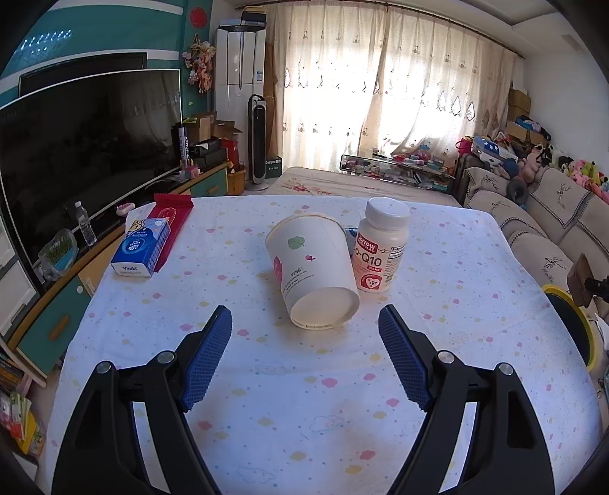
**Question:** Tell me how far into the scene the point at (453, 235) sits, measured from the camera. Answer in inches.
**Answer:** 11.8 inches

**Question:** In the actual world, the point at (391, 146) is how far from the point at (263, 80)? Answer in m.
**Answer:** 1.617 meters

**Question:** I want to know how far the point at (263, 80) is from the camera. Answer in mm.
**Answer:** 1999 millimeters

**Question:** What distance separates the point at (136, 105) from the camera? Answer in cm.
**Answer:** 103.1 centimeters

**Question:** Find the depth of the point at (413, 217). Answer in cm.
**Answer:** 31.6 centimeters

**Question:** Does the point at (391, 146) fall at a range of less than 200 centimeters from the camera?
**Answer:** no

